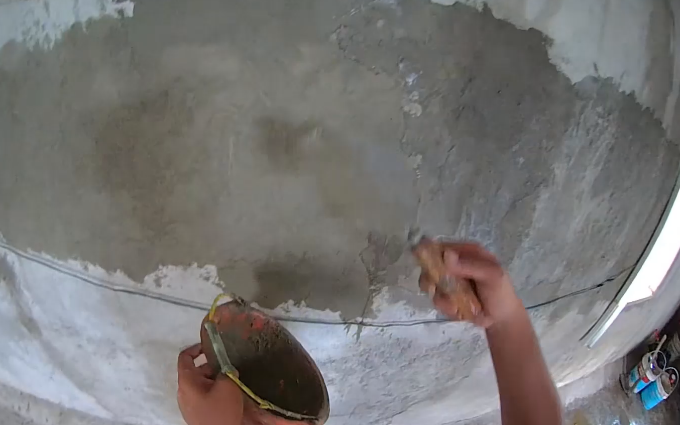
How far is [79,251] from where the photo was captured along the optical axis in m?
0.531

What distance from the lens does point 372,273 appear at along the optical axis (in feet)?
2.193

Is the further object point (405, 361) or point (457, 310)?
point (405, 361)

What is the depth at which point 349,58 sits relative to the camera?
44.0 cm

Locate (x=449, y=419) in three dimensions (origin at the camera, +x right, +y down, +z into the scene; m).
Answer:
(0.644, 1.094, 1.340)

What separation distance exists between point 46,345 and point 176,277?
738mm

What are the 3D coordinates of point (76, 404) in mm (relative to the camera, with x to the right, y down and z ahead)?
(-1309, 932, 890)

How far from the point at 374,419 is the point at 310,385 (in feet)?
2.867

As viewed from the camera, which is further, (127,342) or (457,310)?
(127,342)

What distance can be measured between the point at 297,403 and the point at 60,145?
72.3cm

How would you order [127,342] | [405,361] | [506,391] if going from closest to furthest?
[506,391], [127,342], [405,361]

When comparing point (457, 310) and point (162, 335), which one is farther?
point (162, 335)

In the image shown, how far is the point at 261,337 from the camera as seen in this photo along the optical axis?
0.607m

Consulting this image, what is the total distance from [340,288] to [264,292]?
0.171 meters

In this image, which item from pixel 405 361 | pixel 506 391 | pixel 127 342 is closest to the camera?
pixel 506 391

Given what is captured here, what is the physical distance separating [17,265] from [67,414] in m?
1.181

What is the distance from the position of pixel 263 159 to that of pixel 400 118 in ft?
0.790

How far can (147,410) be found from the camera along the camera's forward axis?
0.962 meters

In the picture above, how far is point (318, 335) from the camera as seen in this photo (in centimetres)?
76.5

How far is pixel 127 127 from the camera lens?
0.428 meters

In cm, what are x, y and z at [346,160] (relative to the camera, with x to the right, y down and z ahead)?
(1.2, -8.9, 53.0)

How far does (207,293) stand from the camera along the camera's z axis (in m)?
0.638

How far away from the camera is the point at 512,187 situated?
60.2 centimetres
